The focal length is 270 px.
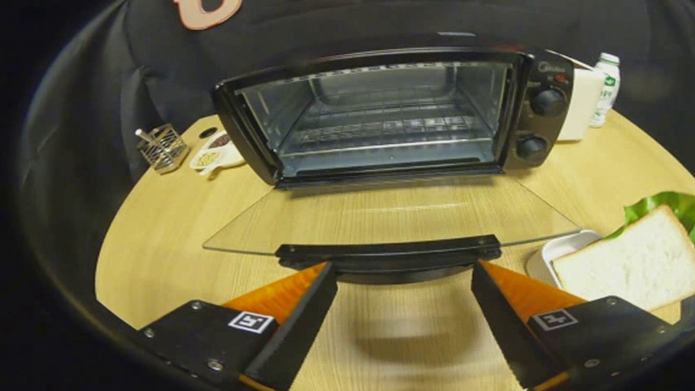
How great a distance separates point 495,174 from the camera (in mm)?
277

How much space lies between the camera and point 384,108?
0.42m

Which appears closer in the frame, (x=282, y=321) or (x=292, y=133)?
(x=282, y=321)

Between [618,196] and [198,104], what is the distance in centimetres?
119.8

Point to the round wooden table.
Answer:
(154, 243)

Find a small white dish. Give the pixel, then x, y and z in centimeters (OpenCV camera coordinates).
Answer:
(214, 156), at (-28.7, -8.7, 50.9)

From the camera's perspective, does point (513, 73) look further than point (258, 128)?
No

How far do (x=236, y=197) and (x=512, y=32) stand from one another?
783 mm

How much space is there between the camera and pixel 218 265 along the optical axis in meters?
0.30

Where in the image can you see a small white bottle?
(607, 87)

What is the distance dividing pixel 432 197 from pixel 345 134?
6.73 inches

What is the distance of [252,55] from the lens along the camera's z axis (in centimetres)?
66.5

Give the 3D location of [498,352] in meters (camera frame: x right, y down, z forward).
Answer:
(0.121, 0.165, 0.168)

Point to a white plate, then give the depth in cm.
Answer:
(557, 249), 18.6 cm

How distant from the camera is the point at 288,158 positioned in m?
0.35

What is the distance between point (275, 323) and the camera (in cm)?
8.8

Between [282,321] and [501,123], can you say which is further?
[501,123]

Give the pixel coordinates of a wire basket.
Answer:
[162, 147]

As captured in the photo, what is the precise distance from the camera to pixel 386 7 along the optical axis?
1.641 ft

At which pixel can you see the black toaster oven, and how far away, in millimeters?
(397, 112), 405 millimeters

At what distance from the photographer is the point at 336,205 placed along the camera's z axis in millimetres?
329

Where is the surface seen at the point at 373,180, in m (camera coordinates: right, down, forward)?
(0.031, -0.021, 0.319)

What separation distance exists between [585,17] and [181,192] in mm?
1123
